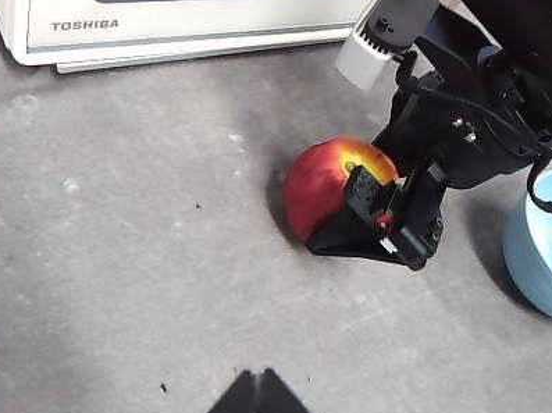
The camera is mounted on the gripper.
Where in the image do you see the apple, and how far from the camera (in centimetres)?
(321, 175), 38.8 centimeters

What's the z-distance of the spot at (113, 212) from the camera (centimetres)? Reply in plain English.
Roughly 38.8 centimeters.

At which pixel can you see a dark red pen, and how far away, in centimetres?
I can't spot any dark red pen.

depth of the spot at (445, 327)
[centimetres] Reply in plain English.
I'd estimate 43.6 centimeters.

